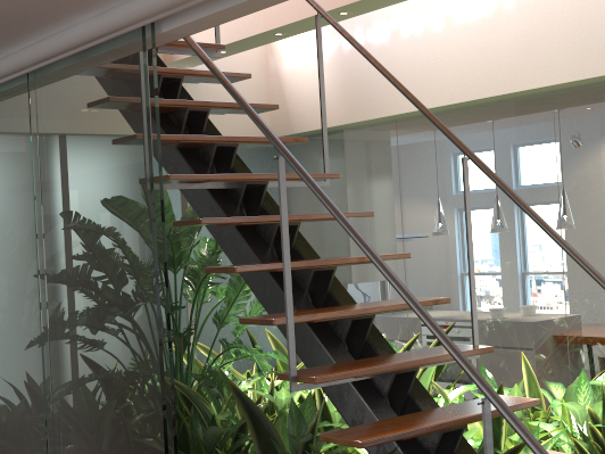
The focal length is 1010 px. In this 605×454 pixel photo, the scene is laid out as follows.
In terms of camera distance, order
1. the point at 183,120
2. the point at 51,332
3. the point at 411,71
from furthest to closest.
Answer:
the point at 411,71
the point at 183,120
the point at 51,332

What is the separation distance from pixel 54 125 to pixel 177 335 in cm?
132

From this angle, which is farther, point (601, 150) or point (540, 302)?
point (540, 302)

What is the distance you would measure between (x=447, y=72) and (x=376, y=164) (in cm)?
92

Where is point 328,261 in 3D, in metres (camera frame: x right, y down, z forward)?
(0.09, 0.12, 3.53)

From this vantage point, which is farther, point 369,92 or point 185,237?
point 369,92

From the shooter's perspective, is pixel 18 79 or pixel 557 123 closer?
pixel 18 79

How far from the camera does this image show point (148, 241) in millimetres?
3243

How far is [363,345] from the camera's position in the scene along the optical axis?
3.48 metres

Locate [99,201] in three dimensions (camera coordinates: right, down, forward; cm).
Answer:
(-68, -9, 351)

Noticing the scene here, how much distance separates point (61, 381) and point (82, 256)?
51 centimetres

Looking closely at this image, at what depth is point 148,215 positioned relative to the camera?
10.6 feet

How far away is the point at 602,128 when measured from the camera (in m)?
4.76

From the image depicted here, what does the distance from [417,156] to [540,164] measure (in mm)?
931

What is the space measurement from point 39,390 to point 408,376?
153 cm

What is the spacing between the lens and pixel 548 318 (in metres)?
5.08

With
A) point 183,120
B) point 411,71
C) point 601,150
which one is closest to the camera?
point 183,120

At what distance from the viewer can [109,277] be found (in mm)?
3470

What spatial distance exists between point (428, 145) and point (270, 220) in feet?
7.63

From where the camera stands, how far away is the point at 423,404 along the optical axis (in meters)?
3.28

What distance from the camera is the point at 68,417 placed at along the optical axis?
12.4 feet

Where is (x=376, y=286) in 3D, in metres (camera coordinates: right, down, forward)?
(0.46, 0.36, 6.18)

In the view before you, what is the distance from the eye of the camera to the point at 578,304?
4927mm
